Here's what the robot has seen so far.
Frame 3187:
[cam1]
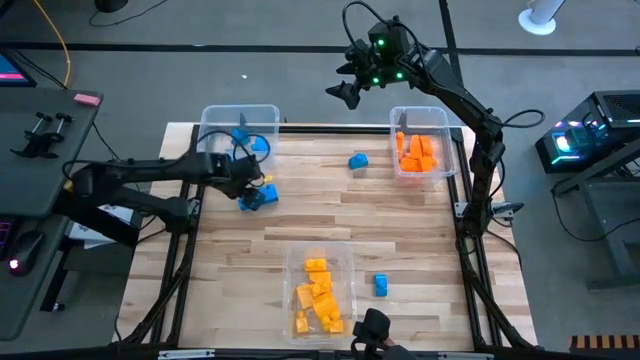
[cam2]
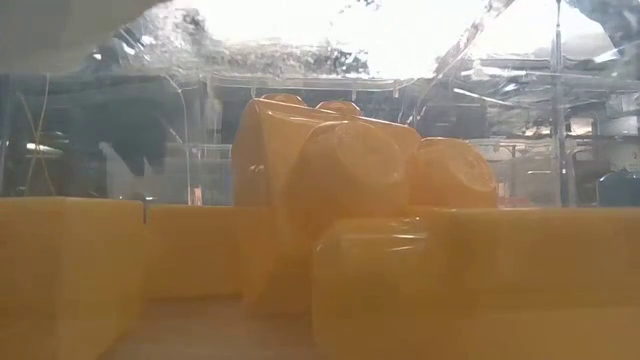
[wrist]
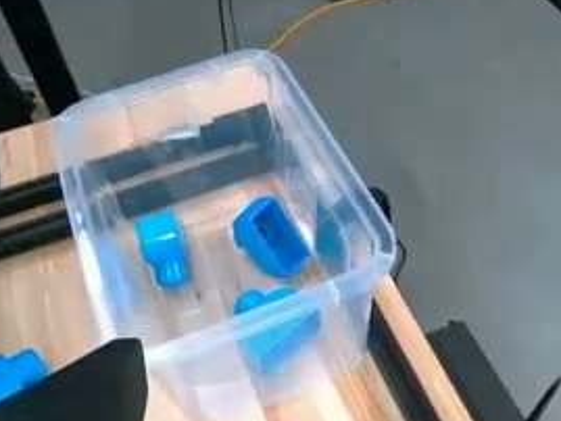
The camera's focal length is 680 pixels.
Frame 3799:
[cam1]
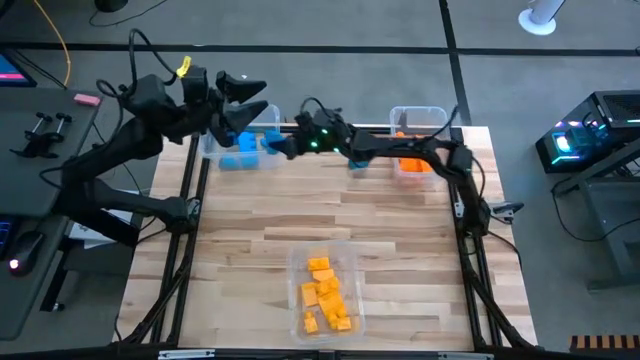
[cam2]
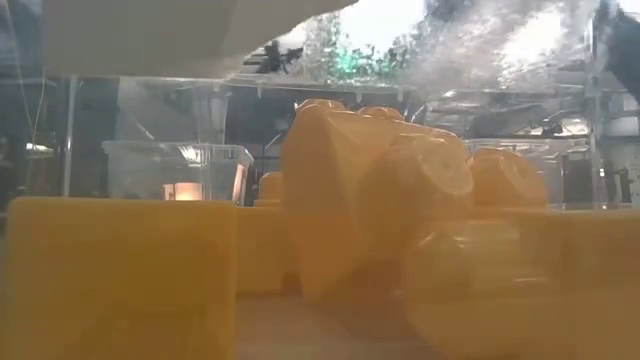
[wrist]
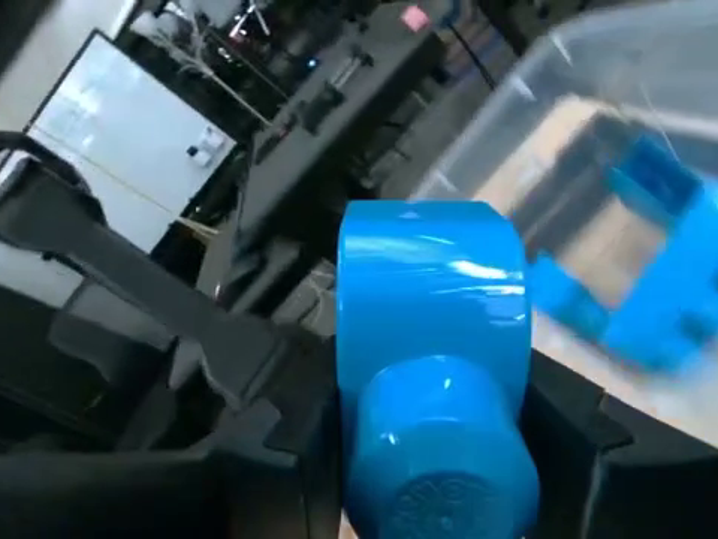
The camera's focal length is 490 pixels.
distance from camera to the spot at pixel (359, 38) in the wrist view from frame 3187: 7.5 ft
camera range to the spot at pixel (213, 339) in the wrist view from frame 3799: 1.4 ft
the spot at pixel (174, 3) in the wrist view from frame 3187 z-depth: 8.1 ft
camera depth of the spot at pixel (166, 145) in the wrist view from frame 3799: 8.9 ft
